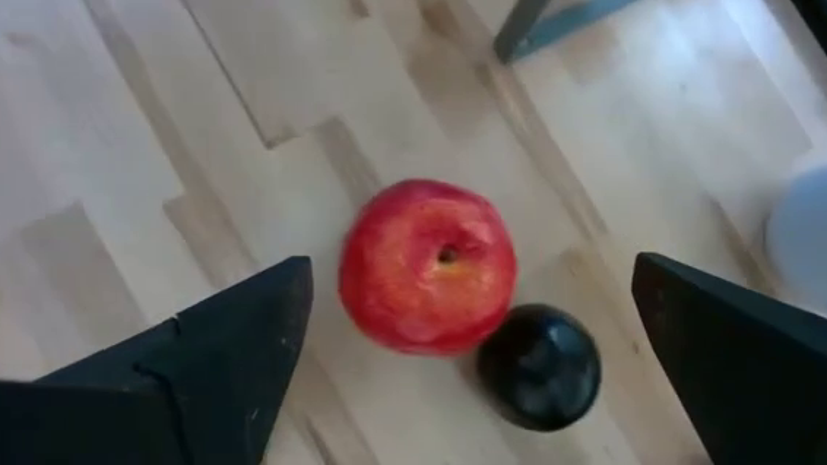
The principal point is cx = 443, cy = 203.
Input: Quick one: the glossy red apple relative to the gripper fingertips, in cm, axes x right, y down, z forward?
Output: (-1.5, 0.8, 7.6)
